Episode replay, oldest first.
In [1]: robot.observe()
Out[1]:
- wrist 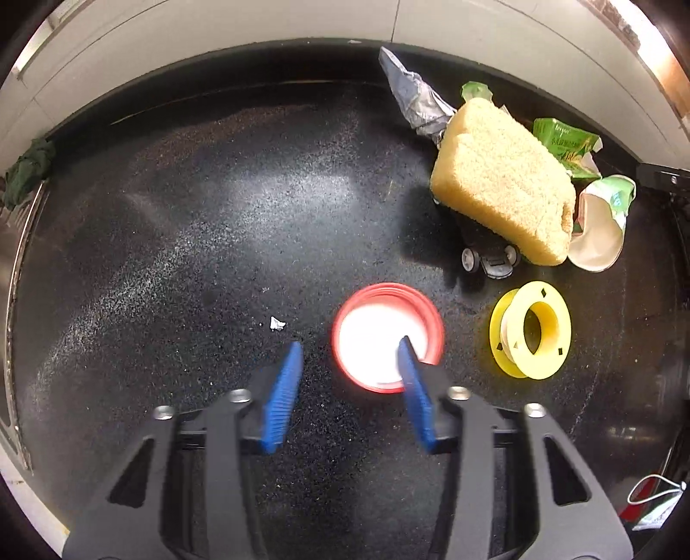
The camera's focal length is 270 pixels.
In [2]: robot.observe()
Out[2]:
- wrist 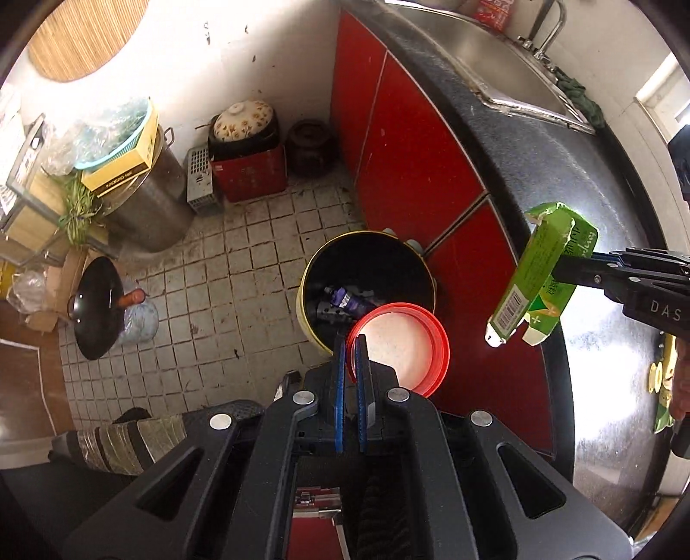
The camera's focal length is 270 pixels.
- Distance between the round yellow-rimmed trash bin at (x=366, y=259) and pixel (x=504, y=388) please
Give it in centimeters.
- The direct distance between the round yellow-rimmed trash bin at (x=366, y=259) and pixel (x=504, y=388) works out to 36.5cm.
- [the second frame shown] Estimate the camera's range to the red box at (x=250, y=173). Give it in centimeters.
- The distance from the camera to the red box at (x=250, y=173) is 83.8cm.
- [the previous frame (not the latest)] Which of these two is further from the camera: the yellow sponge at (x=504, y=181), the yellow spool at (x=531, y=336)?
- Seen from the camera, of the yellow sponge at (x=504, y=181) and the yellow spool at (x=531, y=336) the further one is the yellow spool.
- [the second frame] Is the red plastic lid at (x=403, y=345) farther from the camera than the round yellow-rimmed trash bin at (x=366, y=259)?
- No.
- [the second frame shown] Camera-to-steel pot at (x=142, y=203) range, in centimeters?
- The distance from the camera to the steel pot at (x=142, y=203) is 63.8cm.
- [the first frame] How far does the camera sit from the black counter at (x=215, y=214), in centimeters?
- From the lens, the black counter at (x=215, y=214) is about 13.9cm away.
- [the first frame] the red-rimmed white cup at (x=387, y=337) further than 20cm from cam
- No.
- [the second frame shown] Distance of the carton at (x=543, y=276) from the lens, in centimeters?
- Along the camera's viewing axis, the carton at (x=543, y=276) is 11.7cm out.
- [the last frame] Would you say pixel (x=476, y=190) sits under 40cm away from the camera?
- Yes.
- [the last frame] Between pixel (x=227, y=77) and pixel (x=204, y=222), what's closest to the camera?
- Comparing pixel (x=227, y=77) and pixel (x=204, y=222), the smaller distance from the camera belongs to pixel (x=227, y=77).
